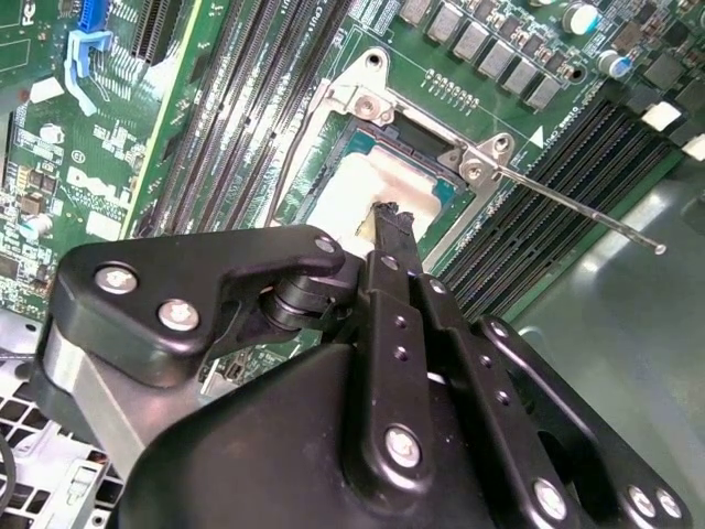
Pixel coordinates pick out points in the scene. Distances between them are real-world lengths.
A straight line from the spot at pixel (616, 191) to the spot at pixel (518, 387) would be 10.1 centimetres long.
The distance between the lens and the spot at pixel (518, 387) is 10.9 centimetres.
The camera sees the spot at pixel (147, 284) at a depth of 7.3 centimetres.
The spot at pixel (461, 22) is at a depth of 13.6 centimetres.
The distance from the camera to the spot at pixel (616, 191) is 16.6 centimetres.
Seen from the camera, the spot at pixel (554, 357) lies at a depth of 18.1 centimetres.
From where the picture was taken, the spot at pixel (193, 186) is about 17.1 centimetres away.
